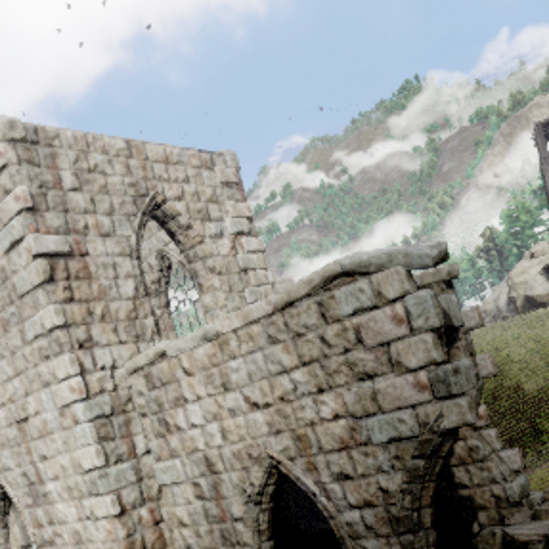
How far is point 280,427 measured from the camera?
874cm

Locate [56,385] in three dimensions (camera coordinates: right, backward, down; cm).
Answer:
(-382, -1040, 197)

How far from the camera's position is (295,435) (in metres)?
8.57

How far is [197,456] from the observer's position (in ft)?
32.4

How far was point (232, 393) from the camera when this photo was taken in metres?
9.32

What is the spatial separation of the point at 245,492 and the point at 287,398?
1865mm

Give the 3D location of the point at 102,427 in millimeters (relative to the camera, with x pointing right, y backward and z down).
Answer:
(-2971, -10124, 2648)

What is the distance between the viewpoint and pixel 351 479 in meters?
7.99

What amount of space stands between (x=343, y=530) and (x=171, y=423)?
3.70 metres

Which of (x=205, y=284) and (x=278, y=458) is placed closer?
(x=278, y=458)

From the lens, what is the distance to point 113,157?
12.6 m

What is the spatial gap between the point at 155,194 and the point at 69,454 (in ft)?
18.3

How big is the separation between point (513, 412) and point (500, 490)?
22.4 feet

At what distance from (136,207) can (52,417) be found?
4495 mm

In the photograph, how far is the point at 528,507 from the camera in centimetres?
966

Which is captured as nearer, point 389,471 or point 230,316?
point 389,471

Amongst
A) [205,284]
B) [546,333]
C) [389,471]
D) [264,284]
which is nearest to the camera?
[389,471]

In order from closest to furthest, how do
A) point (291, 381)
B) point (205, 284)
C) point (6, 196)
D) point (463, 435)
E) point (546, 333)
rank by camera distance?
point (291, 381)
point (463, 435)
point (6, 196)
point (205, 284)
point (546, 333)

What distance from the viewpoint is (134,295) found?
11.7 meters

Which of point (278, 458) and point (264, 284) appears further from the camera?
point (264, 284)

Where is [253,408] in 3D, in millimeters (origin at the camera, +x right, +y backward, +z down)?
(-329, -9057, 2058)

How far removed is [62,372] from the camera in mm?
10180

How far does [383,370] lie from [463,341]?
3.24 metres
